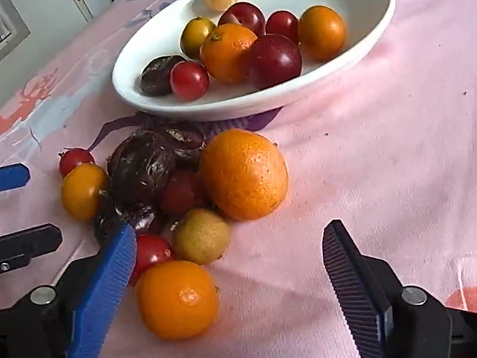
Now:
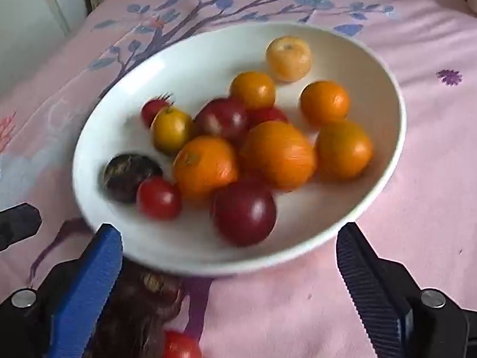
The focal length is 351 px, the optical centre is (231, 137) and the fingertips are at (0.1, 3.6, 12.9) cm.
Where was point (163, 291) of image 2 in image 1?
[189, 141]
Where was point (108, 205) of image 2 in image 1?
[144, 97]
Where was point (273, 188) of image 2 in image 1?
[293, 40]
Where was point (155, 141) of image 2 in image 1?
[184, 47]
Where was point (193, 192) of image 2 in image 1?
[221, 60]
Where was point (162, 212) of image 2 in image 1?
[193, 88]
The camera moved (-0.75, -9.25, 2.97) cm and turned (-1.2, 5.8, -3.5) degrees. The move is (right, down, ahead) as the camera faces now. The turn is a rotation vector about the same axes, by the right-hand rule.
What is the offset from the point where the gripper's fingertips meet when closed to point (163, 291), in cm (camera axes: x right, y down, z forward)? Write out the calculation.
Match in image 1: (189, 141)
Lens distortion: too large to triangulate
Estimated depth ~ 18.3 cm
Right of the camera ~ -3.9 cm
Down from the camera ~ 8.7 cm
From the fingertips = (right, down, depth) - fingertips = (-3.9, 8.7, 18.3) - (0.1, 3.6, 12.9) = (-4.0, 5.1, 5.4) cm
Is that point where the fingertips would close? no
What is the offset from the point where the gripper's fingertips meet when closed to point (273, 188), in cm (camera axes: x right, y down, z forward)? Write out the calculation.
Match in image 1: (293, 40)
Lens distortion: small
Corrected for the turn = (293, 40) rotated by (1.2, -5.8, 3.5) degrees = (263, 36)
Disparity in y = 36 - 188 = -152 px
Pixels from centre = 36 - 137 = -101 px
Depth = (focal length * move down - pixels from centre * move ahead) / disparity = (351 * (-9.25) - (-101) * 2.97) / (-152) = (-3246.75 - (-299.97)) / (-152) = -2946.78 / (-152) = 19.4 cm
Right of the camera = (x - centre x) * depth / focal length = (273 - 231) * 19.4 / 351 = 2.3 cm
Down from the camera = (y - centre y) * depth / focal length = (188 - 137) * 19.4 / 351 = 2.8 cm
From the fingertips = (right, down, depth) - fingertips = (2.3, 2.8, 19.4) - (0.1, 3.6, 12.9) = (2.2, -0.8, 6.5) cm
Is that point where the fingertips would close? no
